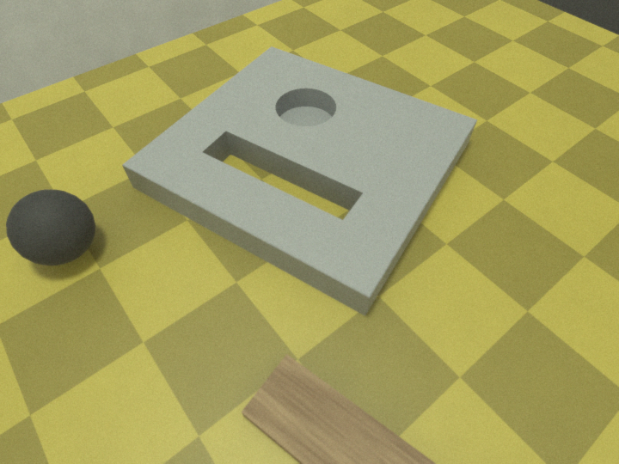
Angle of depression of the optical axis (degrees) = 54 degrees
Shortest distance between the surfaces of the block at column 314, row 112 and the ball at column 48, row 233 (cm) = 3.4 cm
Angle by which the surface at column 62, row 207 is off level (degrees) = 37 degrees
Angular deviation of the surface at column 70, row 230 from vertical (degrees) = 26 degrees
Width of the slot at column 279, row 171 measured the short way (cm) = 2.4 cm
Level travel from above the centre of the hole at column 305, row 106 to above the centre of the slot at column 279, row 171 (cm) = 6.6 cm
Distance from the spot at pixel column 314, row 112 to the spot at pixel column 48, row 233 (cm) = 19.4 cm
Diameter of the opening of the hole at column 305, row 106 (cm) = 4.3 cm
